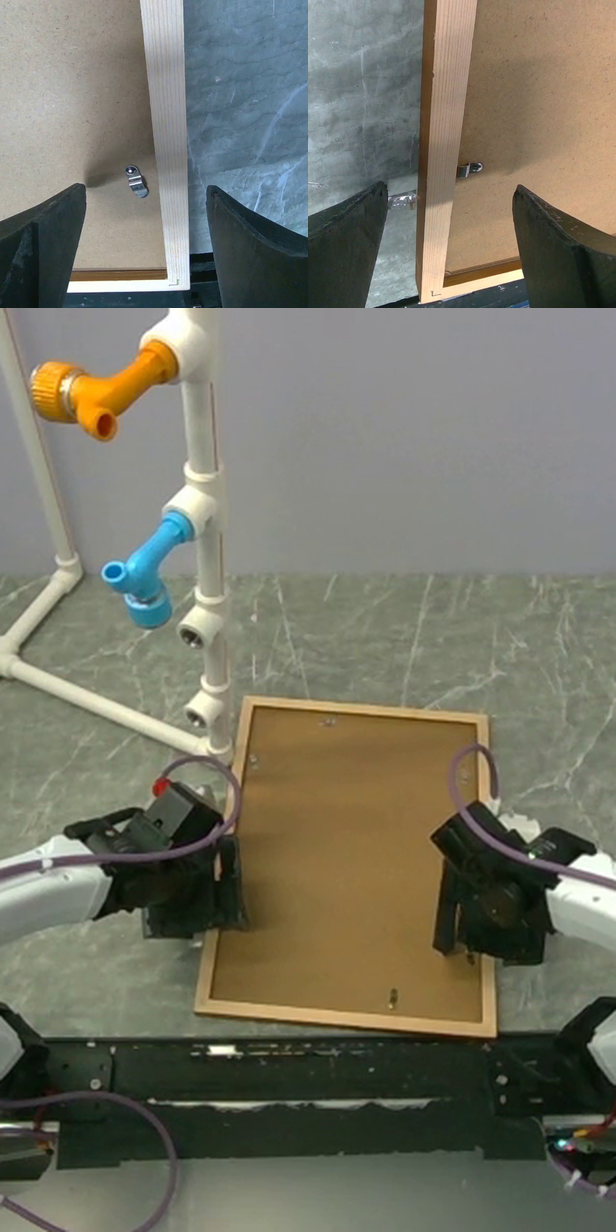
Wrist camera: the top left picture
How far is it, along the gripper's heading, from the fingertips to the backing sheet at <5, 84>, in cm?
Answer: 2.2 centimetres.
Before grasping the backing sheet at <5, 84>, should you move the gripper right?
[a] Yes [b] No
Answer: [b] No
